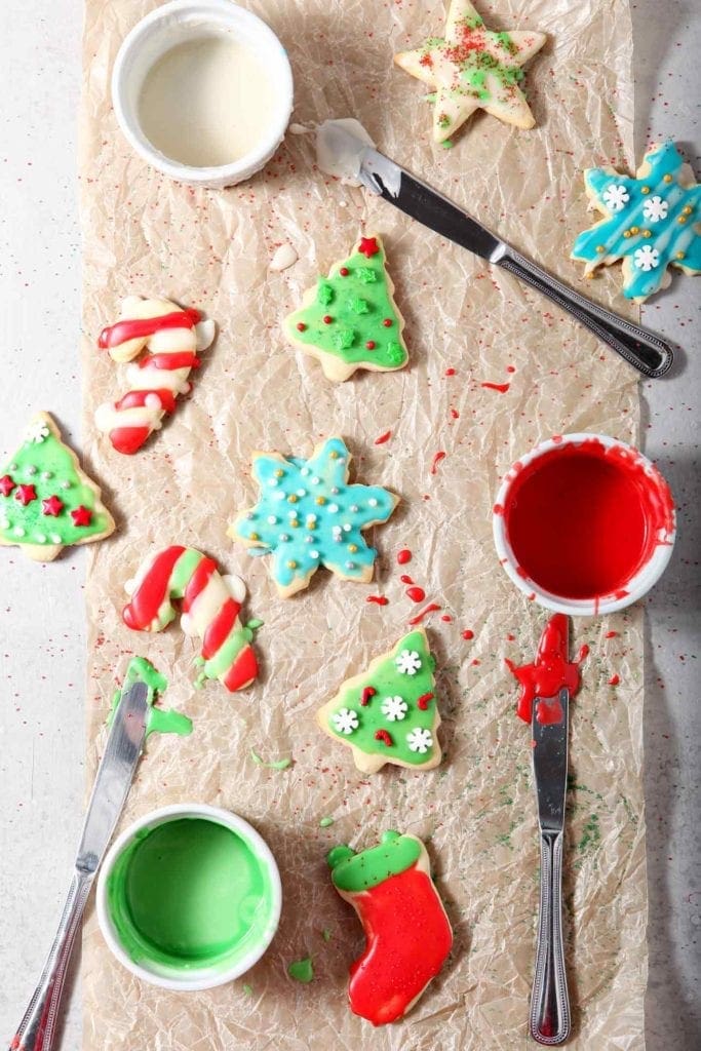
the depth at the white ramekin seen at column 191, row 975?
Answer:
70.7 centimetres
Let me check the distance from the white ramekin seen at column 191, row 975 to the white ramekin of green icing seen at column 189, row 898.
Answer:
4.0 centimetres
Depth reading at the white ramekin of red icing seen at column 583, row 524?
Answer:
73.2 centimetres
